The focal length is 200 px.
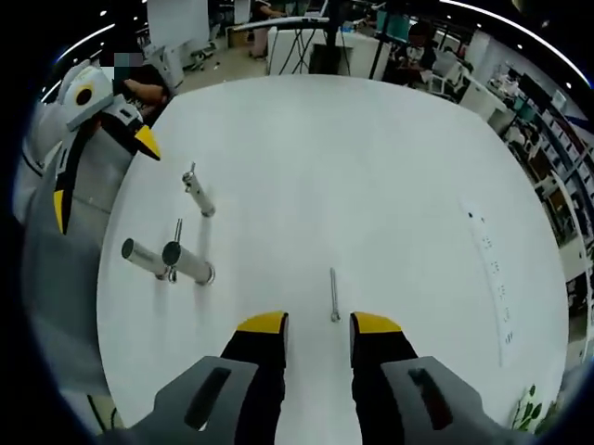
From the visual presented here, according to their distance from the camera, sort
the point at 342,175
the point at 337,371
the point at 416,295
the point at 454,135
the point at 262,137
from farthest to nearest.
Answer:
the point at 454,135 > the point at 262,137 > the point at 342,175 > the point at 416,295 > the point at 337,371

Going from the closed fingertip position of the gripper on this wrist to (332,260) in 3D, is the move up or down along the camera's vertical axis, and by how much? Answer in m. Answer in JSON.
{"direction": "up", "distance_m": 0.028}

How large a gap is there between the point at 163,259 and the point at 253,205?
12.2 centimetres

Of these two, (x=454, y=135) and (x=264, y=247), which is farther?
(x=454, y=135)

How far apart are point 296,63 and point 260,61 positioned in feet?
6.050

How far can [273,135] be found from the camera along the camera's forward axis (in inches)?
11.01

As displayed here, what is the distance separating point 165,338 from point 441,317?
11.84 inches

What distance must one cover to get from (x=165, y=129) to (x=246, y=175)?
10.53 inches

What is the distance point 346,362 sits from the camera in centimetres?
14.9

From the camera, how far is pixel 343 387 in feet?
0.448

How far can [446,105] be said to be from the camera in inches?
18.36

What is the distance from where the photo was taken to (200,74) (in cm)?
228.1

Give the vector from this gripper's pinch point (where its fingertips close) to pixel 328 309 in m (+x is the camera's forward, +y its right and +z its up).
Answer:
(0.047, 0.013, -0.015)

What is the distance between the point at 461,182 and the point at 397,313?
0.272m

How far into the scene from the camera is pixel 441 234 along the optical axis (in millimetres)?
219

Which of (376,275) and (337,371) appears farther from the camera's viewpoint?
(376,275)

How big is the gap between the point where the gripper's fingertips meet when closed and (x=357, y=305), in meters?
0.067

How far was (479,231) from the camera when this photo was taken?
227 millimetres

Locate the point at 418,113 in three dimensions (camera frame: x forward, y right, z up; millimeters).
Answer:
(375, 269, 282)

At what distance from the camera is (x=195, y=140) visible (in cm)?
27.2

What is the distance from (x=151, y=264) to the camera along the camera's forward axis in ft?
0.478

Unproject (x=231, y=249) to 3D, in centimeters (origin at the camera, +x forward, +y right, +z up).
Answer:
(19.3, -8.1, -2.4)

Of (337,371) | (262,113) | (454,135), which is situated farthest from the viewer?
(454,135)

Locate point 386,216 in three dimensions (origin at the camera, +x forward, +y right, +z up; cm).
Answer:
(22.4, 9.2, 1.3)

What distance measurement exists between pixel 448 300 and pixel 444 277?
0.097 feet

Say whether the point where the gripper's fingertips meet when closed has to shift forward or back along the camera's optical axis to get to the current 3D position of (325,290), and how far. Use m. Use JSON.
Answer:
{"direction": "forward", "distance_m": 0.055}

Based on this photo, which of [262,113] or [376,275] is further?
[262,113]
